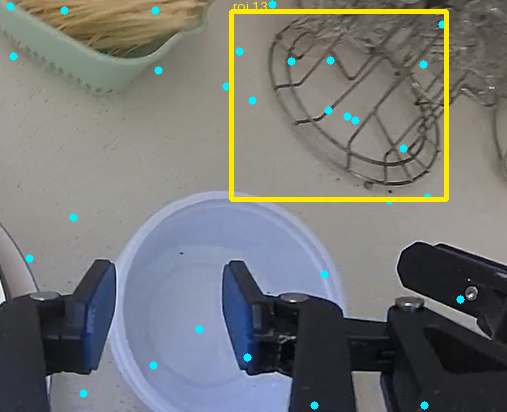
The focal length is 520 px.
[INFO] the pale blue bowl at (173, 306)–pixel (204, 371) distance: 4.1 cm
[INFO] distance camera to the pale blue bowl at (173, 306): 29.1 cm
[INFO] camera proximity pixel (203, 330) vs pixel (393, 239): pixel (203, 330)
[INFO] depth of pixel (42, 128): 30.5 cm
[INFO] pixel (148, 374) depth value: 26.7 cm
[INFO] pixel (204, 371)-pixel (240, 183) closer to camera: pixel (204, 371)
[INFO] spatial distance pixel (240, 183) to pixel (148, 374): 14.0 cm
